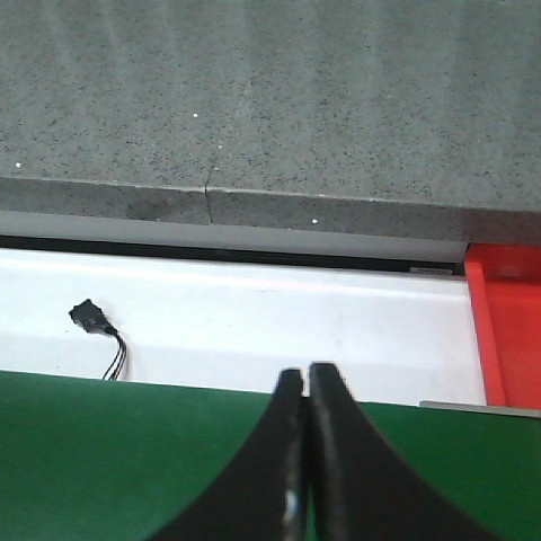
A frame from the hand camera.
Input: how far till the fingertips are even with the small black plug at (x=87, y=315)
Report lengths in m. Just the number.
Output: 0.328
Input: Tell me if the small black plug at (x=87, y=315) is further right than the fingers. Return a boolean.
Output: False
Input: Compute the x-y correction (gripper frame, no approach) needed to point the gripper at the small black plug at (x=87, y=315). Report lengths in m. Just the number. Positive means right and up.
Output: [-0.185, -0.139]
